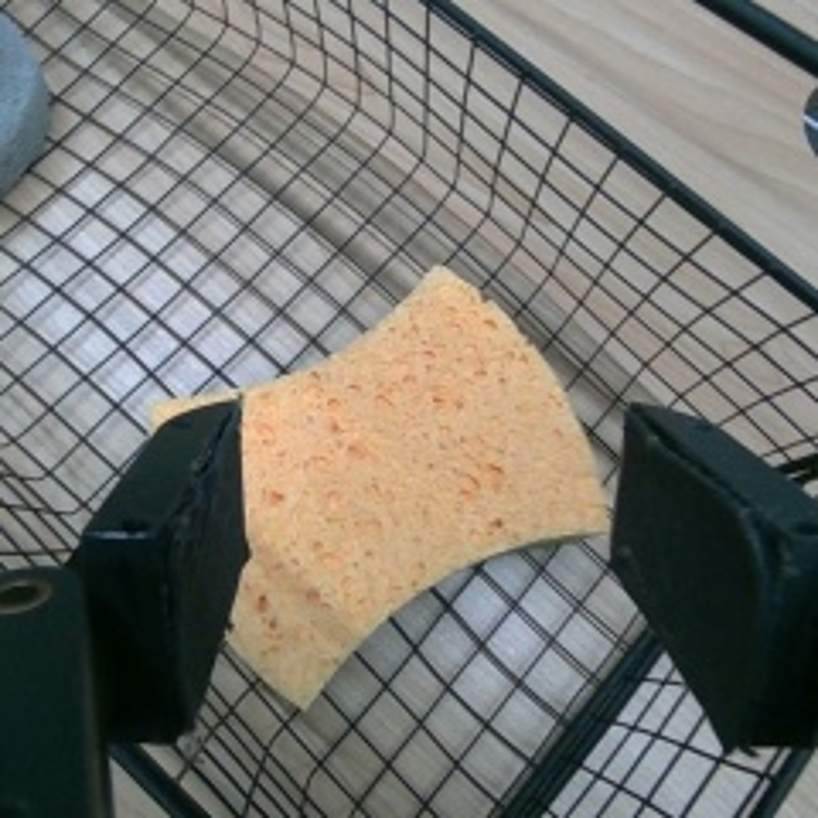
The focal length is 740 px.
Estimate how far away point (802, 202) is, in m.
0.24
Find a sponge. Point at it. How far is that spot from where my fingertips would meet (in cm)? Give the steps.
Where the fingertips would meet: pixel (425, 451), depth ≈ 11.2 cm
Sponge: pixel (420, 468), depth ≈ 17.5 cm
Ahead = object depth − fingertip depth = 17.5 − 11.2 = 6.3 cm
Right of the fingertips ≈ 0.4 cm
Down from the fingertips ≈ 0.8 cm
Distance = √(ahead² + right² + down²) = √(6.3² + 0.4² + 0.8²) = 6.4 cm
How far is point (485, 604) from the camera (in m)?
0.20
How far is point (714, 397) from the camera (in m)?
0.21
